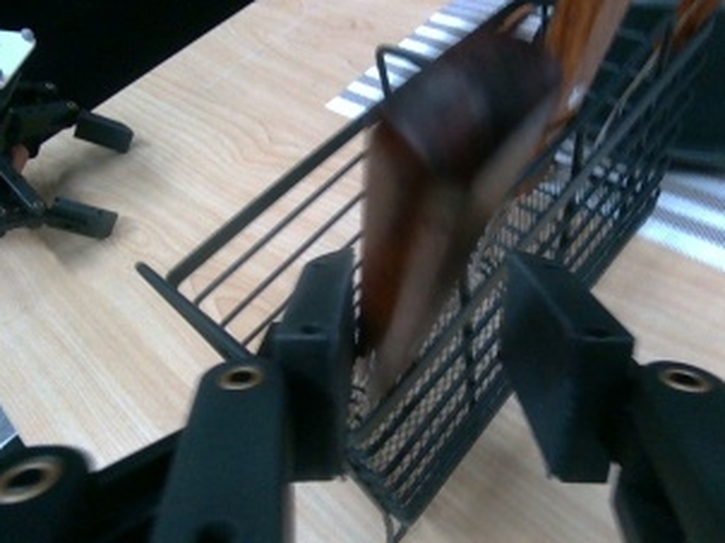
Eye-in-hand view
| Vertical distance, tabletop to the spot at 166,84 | 0 millimetres |
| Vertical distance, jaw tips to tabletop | 148 millimetres |
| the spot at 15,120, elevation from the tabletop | 70 millimetres |
